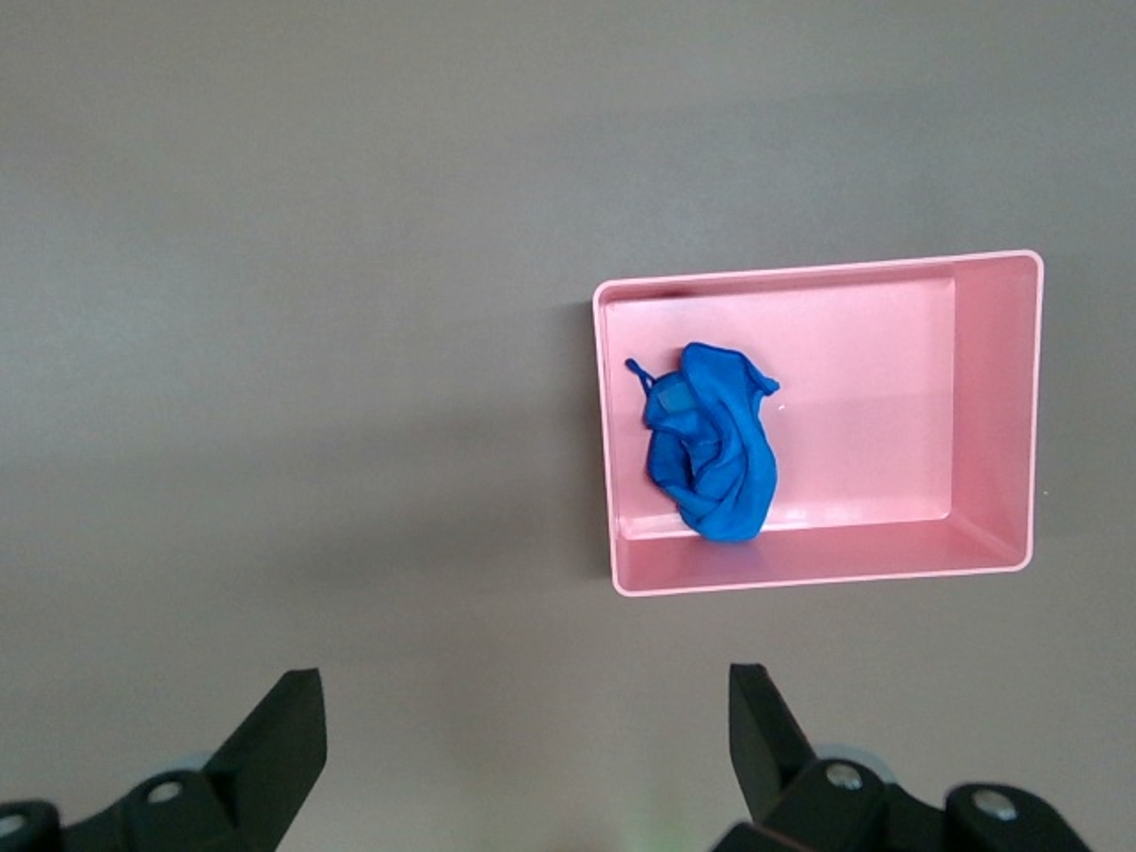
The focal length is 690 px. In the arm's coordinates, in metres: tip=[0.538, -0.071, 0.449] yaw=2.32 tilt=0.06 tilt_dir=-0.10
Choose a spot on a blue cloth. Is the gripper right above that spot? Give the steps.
Blue cloth: at (712, 460)
Where the gripper would land: (578, 416)
Gap right in the image ≈ 0.113 m
Gap up in the image ≈ -0.033 m
Image right, in the arm's axes = (cos(yaw), sin(yaw)) = (cos(2.32), sin(2.32)) = (-0.681, 0.732)
Image up, in the arm's axes = (-sin(yaw), cos(yaw)) = (-0.732, -0.681)
Move = gap right × image right + gap up × image up = 0.113 × (-0.681, 0.732) + (-0.033) × (-0.732, -0.681) = (-0.053, 0.105) m
Goal = tip + move = (0.538, -0.071) + (-0.053, 0.105) = (0.485, 0.034) m
Distance to move = √((-0.053)² + 0.105²) = 0.118 m
Lined up (within 0.02 m)? 0.118 ≥ 0.02, so no
